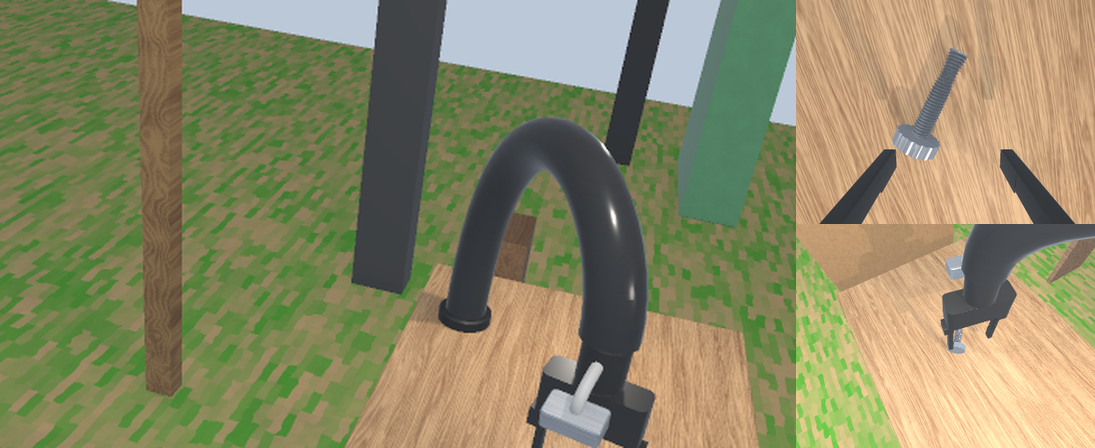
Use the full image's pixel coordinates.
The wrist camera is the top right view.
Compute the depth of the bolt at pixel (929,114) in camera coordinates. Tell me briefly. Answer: 188 mm or so.
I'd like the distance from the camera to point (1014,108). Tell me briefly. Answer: Maybe 217 mm.
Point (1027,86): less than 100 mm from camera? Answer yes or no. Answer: No
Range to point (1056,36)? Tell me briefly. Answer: About 202 mm.
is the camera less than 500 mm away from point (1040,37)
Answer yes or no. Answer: Yes
